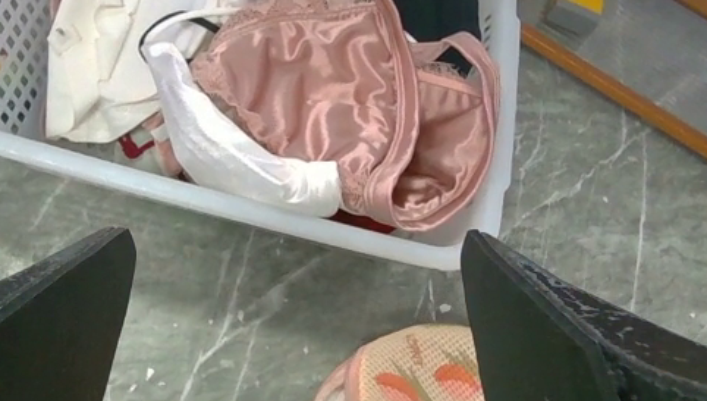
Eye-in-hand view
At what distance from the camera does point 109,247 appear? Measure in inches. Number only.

5.2

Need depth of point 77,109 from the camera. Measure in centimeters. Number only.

42.0

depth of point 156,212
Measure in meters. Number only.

0.441

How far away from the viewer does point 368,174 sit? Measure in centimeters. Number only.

37.0

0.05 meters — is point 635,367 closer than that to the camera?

No.

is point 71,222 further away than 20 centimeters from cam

Yes.

